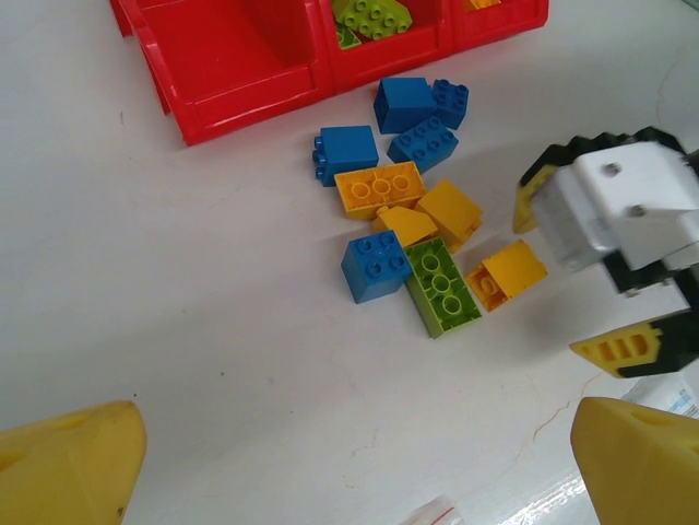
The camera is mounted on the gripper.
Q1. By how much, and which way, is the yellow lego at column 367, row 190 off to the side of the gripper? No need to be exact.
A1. 1 cm to the right

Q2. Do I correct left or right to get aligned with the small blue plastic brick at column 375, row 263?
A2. right

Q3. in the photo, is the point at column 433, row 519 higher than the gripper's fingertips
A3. no

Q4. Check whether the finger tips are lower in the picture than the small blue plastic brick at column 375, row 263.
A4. yes

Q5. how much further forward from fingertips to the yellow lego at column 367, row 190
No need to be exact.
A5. 23 cm

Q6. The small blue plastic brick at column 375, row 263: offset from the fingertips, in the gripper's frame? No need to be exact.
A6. 1 cm to the right, 4 cm down, 17 cm forward

